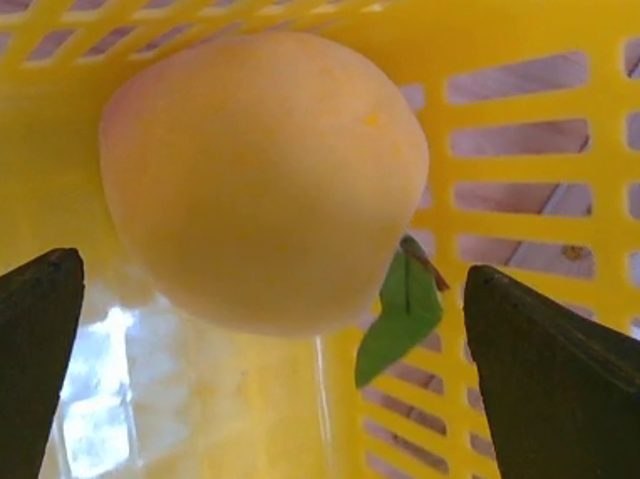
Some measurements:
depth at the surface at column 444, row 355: 20.1 centimeters
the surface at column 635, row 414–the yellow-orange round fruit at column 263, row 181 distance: 8.7 centimeters
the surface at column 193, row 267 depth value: 15.6 centimeters
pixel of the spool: spool not visible
